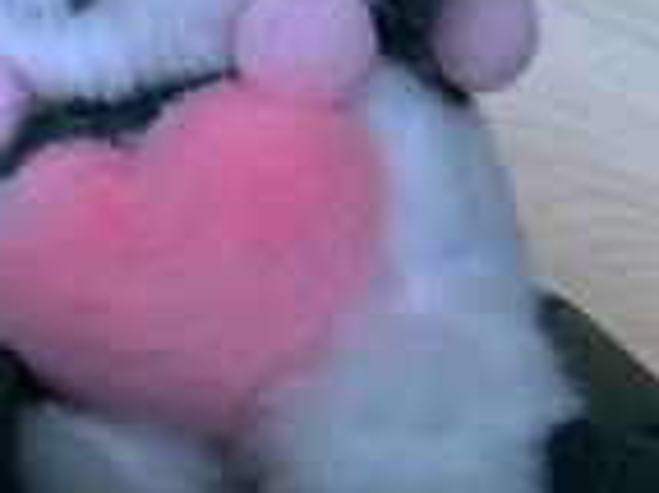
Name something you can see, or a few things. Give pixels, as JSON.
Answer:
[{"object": "plush toy", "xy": [228, 154]}]

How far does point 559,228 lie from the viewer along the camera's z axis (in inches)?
11.87

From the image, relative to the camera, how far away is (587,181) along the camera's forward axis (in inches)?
11.91

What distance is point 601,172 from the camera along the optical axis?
30.3 centimetres

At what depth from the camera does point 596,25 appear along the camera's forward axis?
1.000 ft

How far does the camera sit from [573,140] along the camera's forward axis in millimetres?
303

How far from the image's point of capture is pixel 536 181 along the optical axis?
30.2 centimetres
